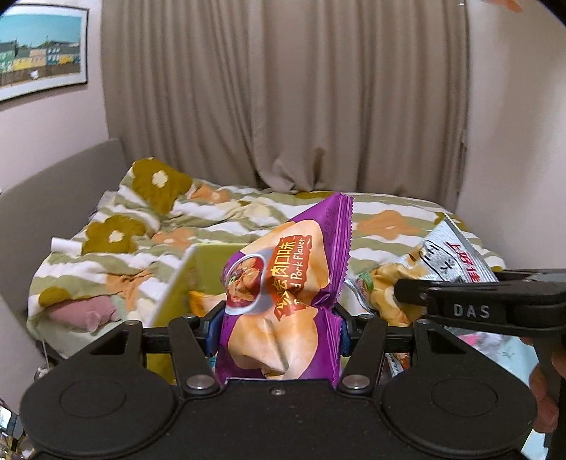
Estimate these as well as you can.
Q: distance from camera to pixel (255, 147)? (in feet)
A: 4.2 feet
Q: For pixel (299, 279) and pixel (445, 76), whose distance to the camera is larger?
A: pixel (445, 76)
Q: How far off is pixel (194, 157) from whoever took this picture? (in feet)
A: 4.9 feet
